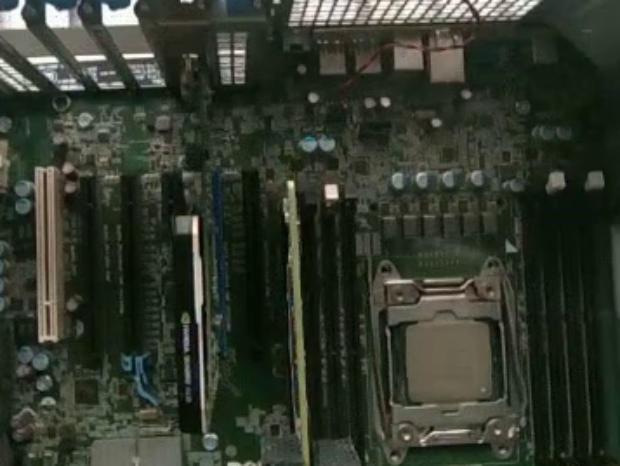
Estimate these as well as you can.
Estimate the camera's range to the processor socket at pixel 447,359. Approx. 35.4 cm.
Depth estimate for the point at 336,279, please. Approx. 35.4 cm.
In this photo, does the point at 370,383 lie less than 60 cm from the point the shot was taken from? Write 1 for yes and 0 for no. 1
